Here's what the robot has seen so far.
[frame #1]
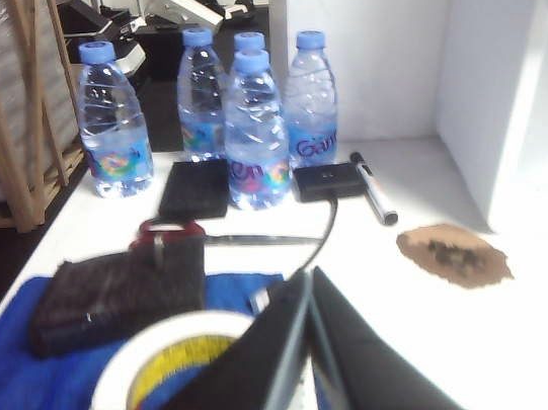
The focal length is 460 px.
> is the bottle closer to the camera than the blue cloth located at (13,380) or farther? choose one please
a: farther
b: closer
a
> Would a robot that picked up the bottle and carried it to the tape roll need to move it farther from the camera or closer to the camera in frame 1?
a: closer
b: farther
a
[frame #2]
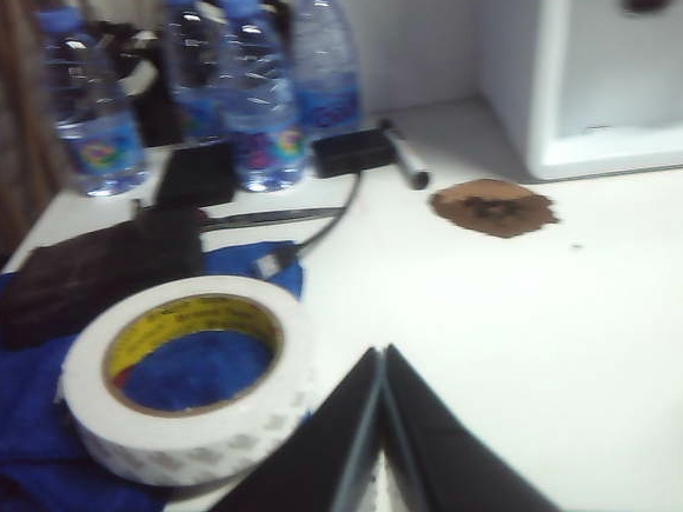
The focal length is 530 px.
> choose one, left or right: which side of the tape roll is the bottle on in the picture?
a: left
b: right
a
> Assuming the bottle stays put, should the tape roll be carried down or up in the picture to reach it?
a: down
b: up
b
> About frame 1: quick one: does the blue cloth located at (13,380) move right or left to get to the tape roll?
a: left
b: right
b
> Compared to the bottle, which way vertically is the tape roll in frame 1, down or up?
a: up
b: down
b
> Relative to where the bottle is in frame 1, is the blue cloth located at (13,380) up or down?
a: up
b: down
b
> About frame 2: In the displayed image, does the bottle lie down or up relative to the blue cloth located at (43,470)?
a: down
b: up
b
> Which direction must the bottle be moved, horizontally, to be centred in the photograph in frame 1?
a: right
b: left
a
